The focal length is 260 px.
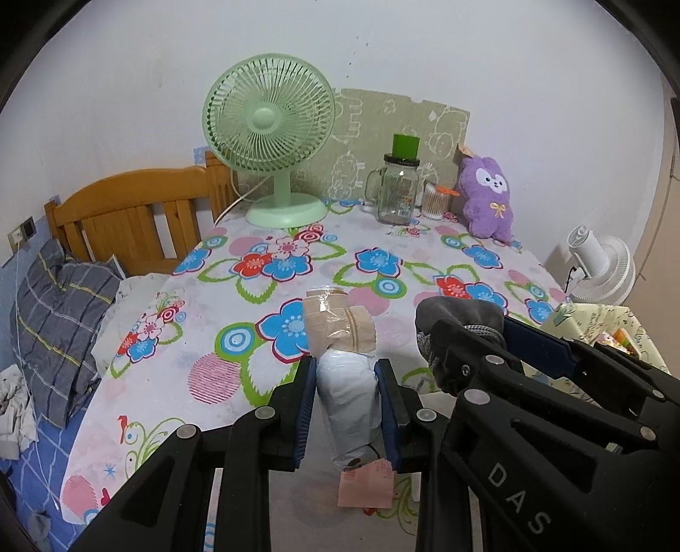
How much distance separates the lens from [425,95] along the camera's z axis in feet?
1.48

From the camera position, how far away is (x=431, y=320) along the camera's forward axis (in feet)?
0.45

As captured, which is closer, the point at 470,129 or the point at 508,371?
the point at 508,371

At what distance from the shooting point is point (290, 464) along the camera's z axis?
65mm

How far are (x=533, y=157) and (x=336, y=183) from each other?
0.57 m

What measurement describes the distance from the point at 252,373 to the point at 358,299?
15.7cm

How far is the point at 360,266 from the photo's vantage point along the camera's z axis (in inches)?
15.13

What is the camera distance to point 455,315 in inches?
5.06

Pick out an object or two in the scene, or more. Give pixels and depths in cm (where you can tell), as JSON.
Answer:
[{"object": "green fan", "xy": [272, 140], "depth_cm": 34.1}, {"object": "glass jar mug", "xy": [400, 191]}, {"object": "cotton-swab tub", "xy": [435, 201], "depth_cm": 54.3}, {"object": "wooden bed", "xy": [128, 212], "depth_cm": 56.7}, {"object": "floral table", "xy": [272, 297], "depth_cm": 31.8}]

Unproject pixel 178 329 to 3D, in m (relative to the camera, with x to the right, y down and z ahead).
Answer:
(-0.194, 0.039, 0.263)

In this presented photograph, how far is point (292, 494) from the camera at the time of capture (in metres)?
0.15

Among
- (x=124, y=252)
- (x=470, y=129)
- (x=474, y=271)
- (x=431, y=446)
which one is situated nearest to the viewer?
(x=431, y=446)

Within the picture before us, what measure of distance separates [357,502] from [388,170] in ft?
1.67

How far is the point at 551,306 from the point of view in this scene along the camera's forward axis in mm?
342

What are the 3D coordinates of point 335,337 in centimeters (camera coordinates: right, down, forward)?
(-0.3, 1.9, 11.9)

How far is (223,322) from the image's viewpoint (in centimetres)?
28.0

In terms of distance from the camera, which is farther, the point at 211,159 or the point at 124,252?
the point at 124,252

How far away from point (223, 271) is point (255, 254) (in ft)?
0.20
